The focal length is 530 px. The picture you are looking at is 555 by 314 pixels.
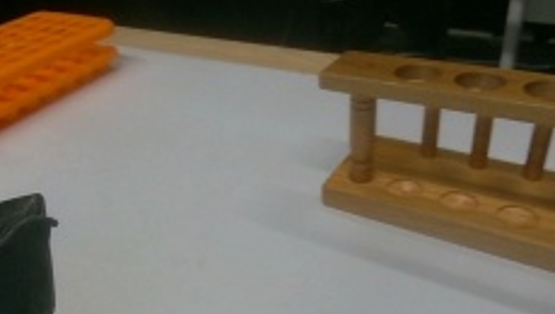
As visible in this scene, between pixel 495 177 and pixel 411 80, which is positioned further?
pixel 495 177

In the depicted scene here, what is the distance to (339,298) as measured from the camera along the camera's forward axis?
0.254m

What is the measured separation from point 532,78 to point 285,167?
0.162 metres

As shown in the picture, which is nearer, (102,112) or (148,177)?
(148,177)

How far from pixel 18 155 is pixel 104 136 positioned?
68mm

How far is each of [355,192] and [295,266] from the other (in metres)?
0.059

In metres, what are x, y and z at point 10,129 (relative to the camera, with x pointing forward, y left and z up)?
(0.441, 0.230, 0.024)

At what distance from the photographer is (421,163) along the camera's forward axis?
319 millimetres

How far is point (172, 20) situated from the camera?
1.699 meters

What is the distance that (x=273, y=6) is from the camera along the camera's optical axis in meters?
1.617

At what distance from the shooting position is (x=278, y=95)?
1.483ft

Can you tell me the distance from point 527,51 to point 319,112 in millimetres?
1826

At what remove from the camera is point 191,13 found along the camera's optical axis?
1679 mm

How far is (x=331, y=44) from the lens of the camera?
6.183 feet

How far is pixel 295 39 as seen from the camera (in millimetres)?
1689

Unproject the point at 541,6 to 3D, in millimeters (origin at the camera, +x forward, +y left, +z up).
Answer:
(1594, -771, 439)

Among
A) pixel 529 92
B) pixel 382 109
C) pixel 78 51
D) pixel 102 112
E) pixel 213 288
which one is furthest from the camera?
pixel 78 51

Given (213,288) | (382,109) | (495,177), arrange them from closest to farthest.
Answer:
(213,288), (495,177), (382,109)

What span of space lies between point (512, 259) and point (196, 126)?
0.249 metres

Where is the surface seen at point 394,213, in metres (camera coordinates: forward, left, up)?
(0.293, -0.064, -0.032)

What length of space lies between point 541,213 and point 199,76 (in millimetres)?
331

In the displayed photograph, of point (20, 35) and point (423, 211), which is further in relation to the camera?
point (20, 35)

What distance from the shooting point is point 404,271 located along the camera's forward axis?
0.871ft
